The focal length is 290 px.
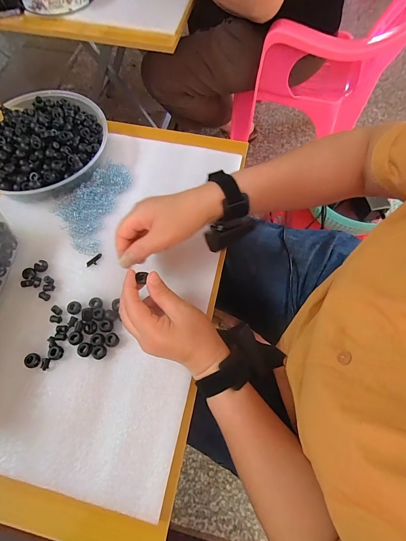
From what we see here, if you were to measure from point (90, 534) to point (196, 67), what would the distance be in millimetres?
920

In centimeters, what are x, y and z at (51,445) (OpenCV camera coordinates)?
(-17.3, 19.9, 32.7)

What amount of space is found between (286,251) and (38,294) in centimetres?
38.1

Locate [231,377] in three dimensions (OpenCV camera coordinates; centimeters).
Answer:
(3.3, 12.6, 34.1)

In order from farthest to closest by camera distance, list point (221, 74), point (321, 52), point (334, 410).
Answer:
point (221, 74) → point (321, 52) → point (334, 410)

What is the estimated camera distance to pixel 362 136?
0.355 m

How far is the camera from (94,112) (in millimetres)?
493

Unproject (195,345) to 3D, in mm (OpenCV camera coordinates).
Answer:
(-9, 82, 314)

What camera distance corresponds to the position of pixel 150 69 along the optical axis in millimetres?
741

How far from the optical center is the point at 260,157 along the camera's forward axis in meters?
1.107

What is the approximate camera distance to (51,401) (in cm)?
34.5

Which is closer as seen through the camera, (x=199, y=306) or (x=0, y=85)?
(x=199, y=306)

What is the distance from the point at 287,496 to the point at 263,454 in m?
0.044

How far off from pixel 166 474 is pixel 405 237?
1.126 feet

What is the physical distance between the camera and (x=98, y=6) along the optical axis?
743 millimetres

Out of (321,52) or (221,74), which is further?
(221,74)

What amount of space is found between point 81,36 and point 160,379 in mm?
760

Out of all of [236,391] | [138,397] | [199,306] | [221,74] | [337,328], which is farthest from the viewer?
[221,74]

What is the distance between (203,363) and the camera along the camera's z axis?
32.0cm

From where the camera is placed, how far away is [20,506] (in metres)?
0.317

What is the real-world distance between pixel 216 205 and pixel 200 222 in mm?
28

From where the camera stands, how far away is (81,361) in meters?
0.365

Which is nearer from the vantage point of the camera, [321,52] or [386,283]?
[386,283]
